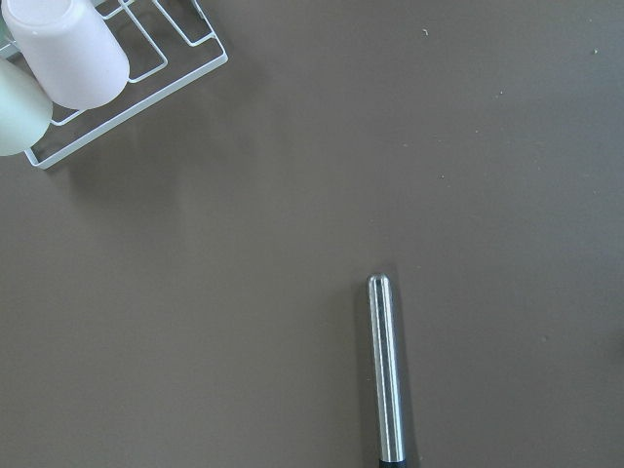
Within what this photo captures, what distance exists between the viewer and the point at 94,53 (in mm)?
353

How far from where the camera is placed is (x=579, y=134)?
465 millimetres

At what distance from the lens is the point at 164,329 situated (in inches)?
17.94

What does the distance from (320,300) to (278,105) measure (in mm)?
207

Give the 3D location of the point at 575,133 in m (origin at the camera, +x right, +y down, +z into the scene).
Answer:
(0.271, -0.107, 0.465)

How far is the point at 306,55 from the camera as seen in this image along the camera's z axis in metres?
0.48

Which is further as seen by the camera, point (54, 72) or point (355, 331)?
point (355, 331)

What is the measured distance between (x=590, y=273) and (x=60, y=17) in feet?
1.68

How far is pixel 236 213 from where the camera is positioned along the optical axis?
1.526ft

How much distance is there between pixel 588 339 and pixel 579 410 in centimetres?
6.9

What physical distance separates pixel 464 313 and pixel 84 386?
386mm

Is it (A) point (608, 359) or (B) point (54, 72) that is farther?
(A) point (608, 359)

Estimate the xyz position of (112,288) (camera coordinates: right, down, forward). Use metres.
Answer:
(-0.203, 0.052, 0.461)

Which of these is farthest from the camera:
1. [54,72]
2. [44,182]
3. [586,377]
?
[44,182]

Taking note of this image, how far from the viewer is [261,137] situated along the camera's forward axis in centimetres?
47.2

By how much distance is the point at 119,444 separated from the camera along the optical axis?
44.6 cm

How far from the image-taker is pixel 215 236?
1.520 feet

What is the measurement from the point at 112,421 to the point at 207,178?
0.26 m

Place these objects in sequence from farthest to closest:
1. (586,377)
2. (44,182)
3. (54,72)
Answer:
(44,182), (586,377), (54,72)

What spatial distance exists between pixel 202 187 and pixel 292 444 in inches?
10.68

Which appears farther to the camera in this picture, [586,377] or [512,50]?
[512,50]

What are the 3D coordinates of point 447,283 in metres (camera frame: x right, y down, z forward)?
(0.135, 0.047, 0.454)

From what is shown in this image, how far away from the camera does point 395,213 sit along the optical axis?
18.18 inches
